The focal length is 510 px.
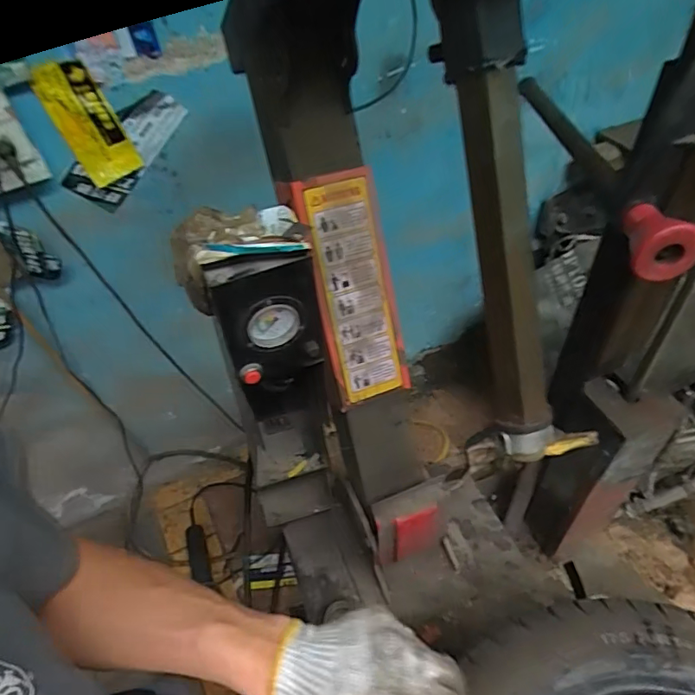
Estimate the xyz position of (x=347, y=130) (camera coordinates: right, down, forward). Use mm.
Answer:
(1, -265, 620)

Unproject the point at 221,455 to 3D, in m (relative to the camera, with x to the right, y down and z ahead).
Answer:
(-0.408, 0.352, 1.643)

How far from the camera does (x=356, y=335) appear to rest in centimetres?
76.5

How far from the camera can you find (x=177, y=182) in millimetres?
955

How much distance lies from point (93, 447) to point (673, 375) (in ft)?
4.728

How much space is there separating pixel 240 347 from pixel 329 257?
18.3 centimetres

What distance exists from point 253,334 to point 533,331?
31.5cm

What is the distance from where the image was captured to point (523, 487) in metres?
1.088

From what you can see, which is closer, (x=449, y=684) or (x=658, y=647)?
(x=449, y=684)

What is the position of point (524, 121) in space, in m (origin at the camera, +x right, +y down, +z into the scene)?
(0.355, -0.453, 1.017)

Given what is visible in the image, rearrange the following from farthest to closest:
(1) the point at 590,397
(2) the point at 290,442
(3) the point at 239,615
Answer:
(2) the point at 290,442, (1) the point at 590,397, (3) the point at 239,615

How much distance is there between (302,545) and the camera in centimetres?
101.5

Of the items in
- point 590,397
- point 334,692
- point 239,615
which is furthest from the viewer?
point 590,397

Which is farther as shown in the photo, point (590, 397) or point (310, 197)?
point (590, 397)

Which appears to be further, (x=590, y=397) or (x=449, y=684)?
(x=590, y=397)

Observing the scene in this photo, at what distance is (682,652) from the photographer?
533mm

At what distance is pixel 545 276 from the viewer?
145.5cm

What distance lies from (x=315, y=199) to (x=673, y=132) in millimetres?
382

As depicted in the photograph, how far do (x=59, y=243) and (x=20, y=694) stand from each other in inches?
31.34

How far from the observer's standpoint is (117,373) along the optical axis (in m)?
1.193

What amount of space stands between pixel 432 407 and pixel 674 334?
839 mm

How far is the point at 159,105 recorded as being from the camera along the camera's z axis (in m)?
0.795

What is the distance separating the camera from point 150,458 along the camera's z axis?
1.506 metres
